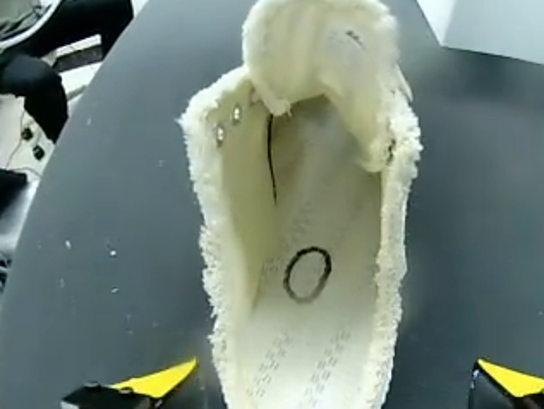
(1) Estimate depth: the shoe at 306,229. I need it in mm.
Solution: 201 millimetres
(2) Which is farther from the spot the photo was taken from, point 445,189 or point 507,287?
Solution: point 445,189
(3) Figure out the depth difference between point 447,146 and the closer point 543,291
I need it in mm.
Solution: 66 millimetres
(4) which is nearer, point 235,201 or point 141,334
Solution: point 235,201
(5) please estimate depth for point 141,373
I need it in mm.
Solution: 176 millimetres
